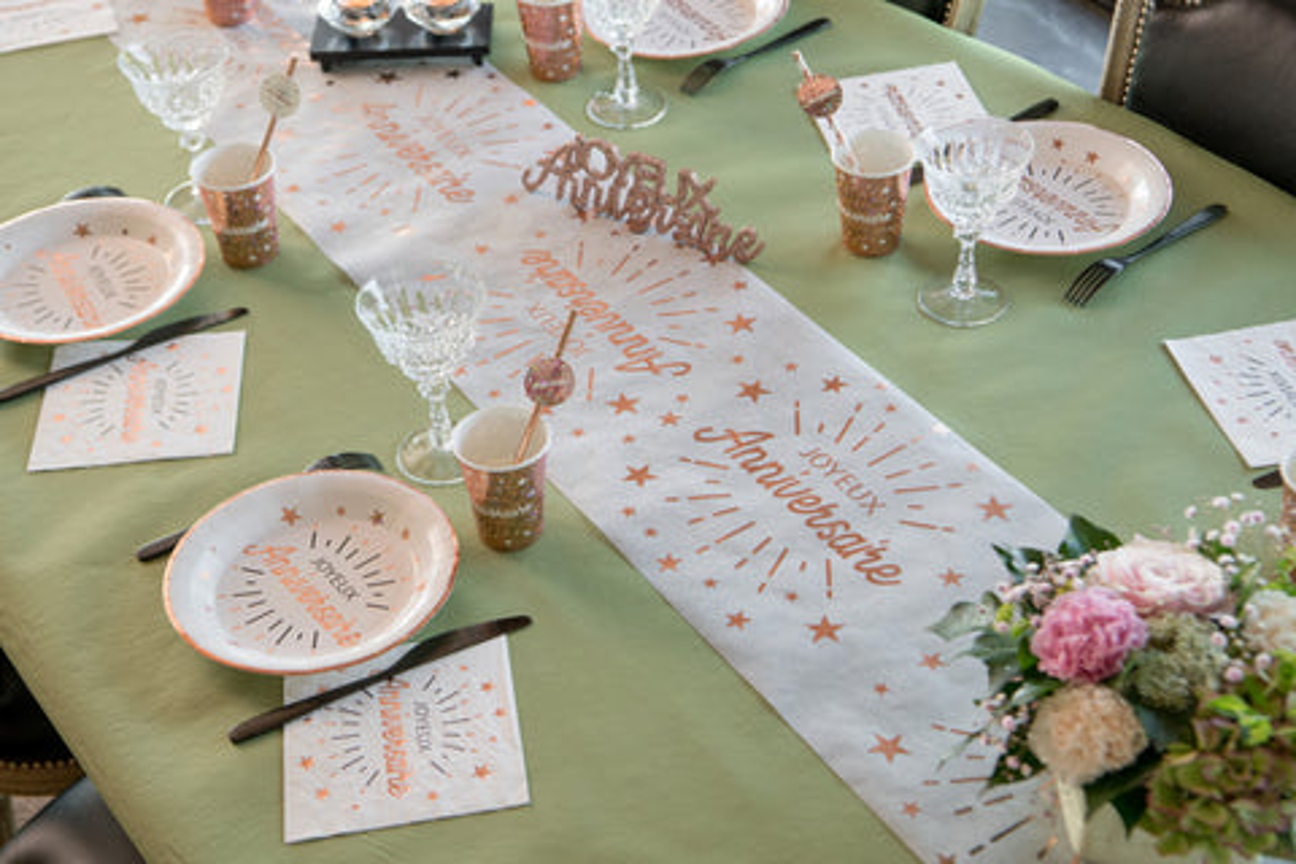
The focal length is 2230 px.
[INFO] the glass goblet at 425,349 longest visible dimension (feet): 0.6
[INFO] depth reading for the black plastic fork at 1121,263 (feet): 6.1
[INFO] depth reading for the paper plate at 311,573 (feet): 5.4
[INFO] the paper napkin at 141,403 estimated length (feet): 0.6
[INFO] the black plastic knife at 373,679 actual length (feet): 0.7
